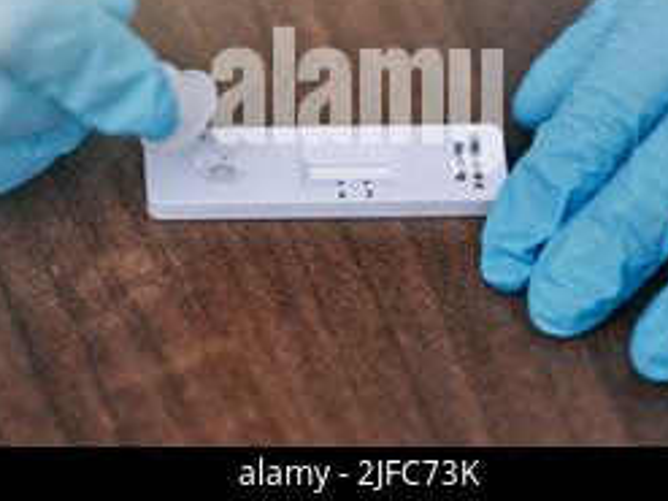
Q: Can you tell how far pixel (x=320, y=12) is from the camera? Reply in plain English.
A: Somewhere near 45.5 cm.
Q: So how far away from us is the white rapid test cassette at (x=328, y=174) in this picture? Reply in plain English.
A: 42.6 cm or so.
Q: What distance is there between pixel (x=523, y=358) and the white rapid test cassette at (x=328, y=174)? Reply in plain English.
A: Roughly 5.4 cm.
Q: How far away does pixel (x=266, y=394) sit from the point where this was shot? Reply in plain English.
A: Depth: 39.4 cm.
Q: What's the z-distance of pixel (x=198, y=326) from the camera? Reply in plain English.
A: Roughly 40.3 cm.
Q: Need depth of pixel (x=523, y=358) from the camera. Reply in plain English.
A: Around 40.3 cm.
